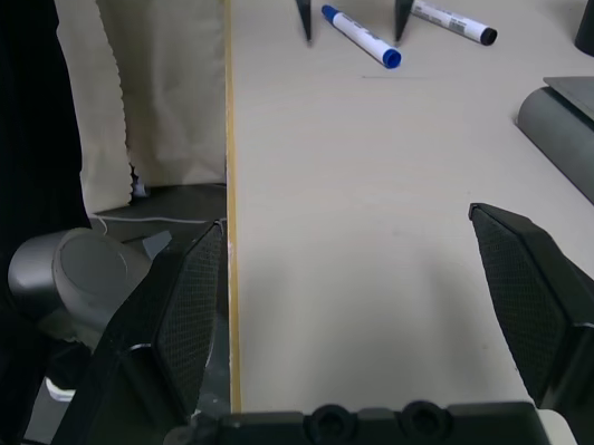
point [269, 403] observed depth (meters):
0.154
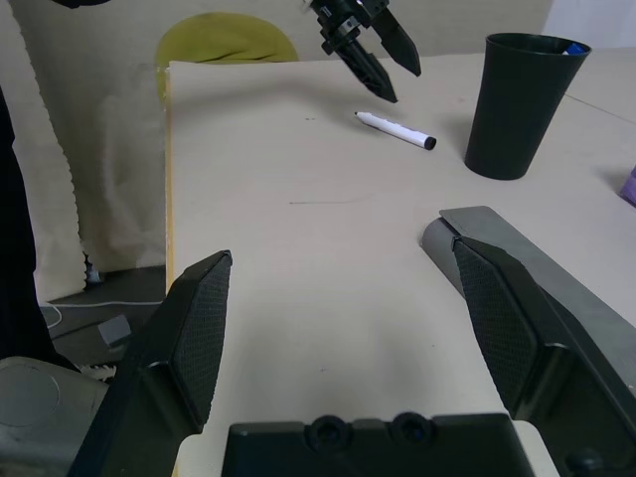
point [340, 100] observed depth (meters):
0.548
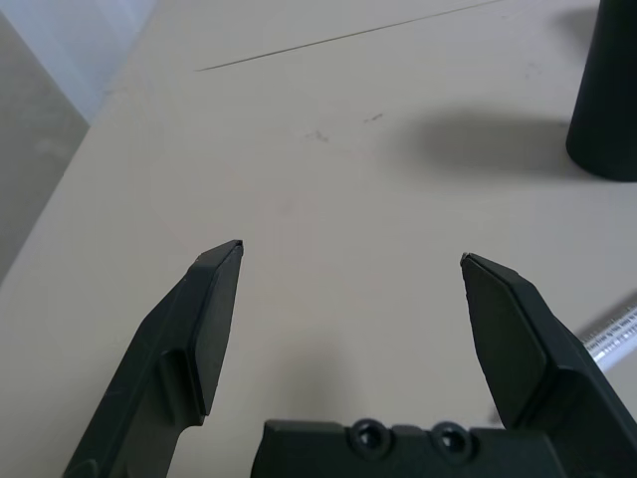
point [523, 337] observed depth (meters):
0.088
